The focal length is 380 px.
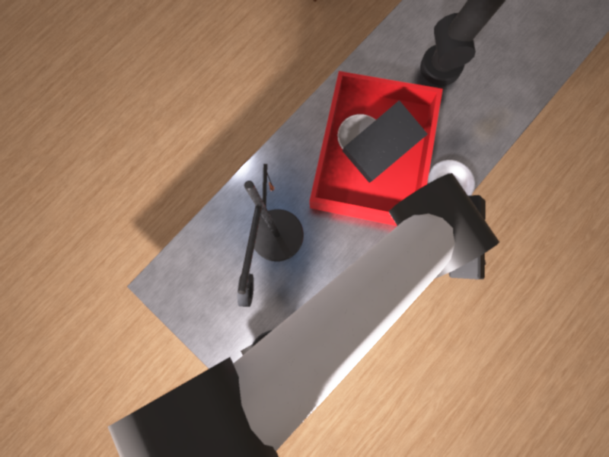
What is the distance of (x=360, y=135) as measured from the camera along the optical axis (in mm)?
1006

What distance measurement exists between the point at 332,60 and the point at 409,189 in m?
1.118

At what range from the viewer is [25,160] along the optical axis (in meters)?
1.858

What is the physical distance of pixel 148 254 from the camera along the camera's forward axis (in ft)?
5.713

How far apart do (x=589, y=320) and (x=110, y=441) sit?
210.2cm

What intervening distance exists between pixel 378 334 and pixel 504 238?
1.592 metres

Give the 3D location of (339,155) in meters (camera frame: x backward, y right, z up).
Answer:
(-1.116, 0.105, 0.215)

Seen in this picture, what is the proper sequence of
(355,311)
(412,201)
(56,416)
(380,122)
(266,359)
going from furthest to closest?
(56,416) > (380,122) > (412,201) > (355,311) > (266,359)

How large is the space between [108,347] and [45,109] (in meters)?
1.242

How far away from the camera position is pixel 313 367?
0.291m

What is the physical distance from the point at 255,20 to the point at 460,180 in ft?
4.872

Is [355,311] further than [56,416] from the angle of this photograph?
No

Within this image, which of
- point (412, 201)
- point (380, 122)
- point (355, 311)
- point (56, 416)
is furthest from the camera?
point (56, 416)

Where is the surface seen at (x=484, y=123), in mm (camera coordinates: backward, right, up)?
(-1124, 537, 315)

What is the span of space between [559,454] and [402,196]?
4.337ft

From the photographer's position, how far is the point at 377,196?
1.087 meters

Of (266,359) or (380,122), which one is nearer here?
(266,359)

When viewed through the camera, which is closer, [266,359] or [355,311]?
[266,359]

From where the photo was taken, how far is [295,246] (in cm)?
105.4

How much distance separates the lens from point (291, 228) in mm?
1065

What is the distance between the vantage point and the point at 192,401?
239mm

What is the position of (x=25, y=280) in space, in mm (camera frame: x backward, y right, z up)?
(-1736, -1285, -240)

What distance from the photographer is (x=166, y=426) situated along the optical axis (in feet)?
0.756
